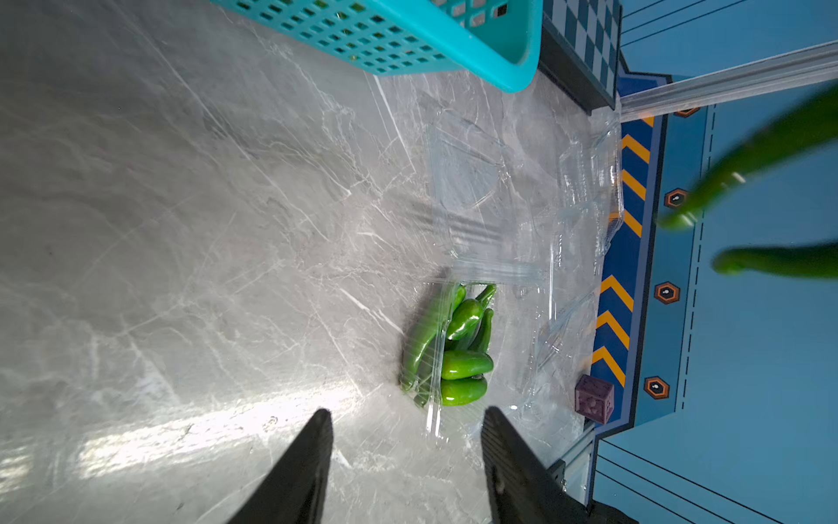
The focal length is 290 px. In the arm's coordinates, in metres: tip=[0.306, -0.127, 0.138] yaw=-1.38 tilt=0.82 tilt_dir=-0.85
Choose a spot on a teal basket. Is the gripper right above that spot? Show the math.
Teal basket: pixel (391, 37)
Spot straight below the gripper: (277, 330)
Offset right in the image ≈ 0.042 m
Offset up in the image ≈ 0.153 m
Image right, in the arm's axes = (cos(yaw), sin(yaw)) = (cos(-1.38), sin(-1.38)) = (0.190, -0.982)
Image up, in the arm's axes = (-sin(yaw), cos(yaw)) = (0.982, 0.190)
Move = offset right * image right + offset up * image up = 0.042 * (0.190, -0.982) + 0.153 * (0.982, 0.190) = (0.158, -0.012) m
New position = tip + move = (0.306, -0.127) + (0.158, -0.012) = (0.464, -0.139) m
Length of the move = sqrt(0.158^2 + (-0.012)^2) = 0.158 m
Lined up (within 0.02 m)? 0.158 >= 0.02, so no
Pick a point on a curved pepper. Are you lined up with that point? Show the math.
Curved pepper: pixel (467, 315)
Spot straight below the gripper: (277, 330)
Offset right in the image ≈ 0.156 m
Offset up in the image ≈ -0.015 m (measured in the arm's xy plane; from this camera angle, the point appears above the landing spot)
Image right, in the arm's axes = (cos(yaw), sin(yaw)) = (cos(-1.38), sin(-1.38)) = (0.190, -0.982)
Image up, in the arm's axes = (-sin(yaw), cos(yaw)) = (0.982, 0.190)
Move = offset right * image right + offset up * image up = 0.156 * (0.190, -0.982) + (-0.015) * (0.982, 0.190) = (0.015, -0.156) m
New position = tip + move = (0.306, -0.127) + (0.015, -0.156) = (0.321, -0.283) m
Length of the move = sqrt(0.015^2 + (-0.156)^2) = 0.157 m
Lined up (within 0.02 m)? 0.157 >= 0.02, so no
